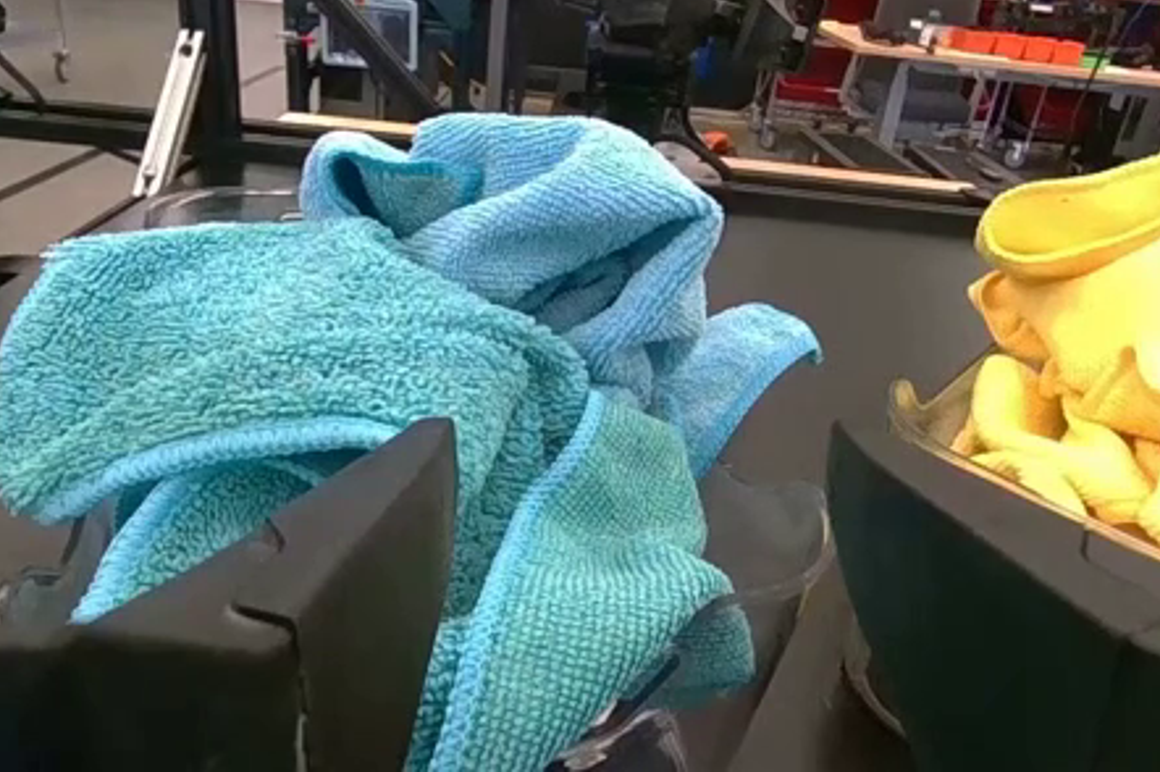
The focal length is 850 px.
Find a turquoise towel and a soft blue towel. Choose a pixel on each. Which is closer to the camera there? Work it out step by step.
Turquoise towel: pixel (229, 350), depth ≈ 19.5 cm
Soft blue towel: pixel (539, 206), depth ≈ 21.9 cm
Depths: 19.5 < 21.9
Closer to the camera: turquoise towel
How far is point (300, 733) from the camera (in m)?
0.059
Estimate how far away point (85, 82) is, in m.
3.387
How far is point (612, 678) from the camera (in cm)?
14.9
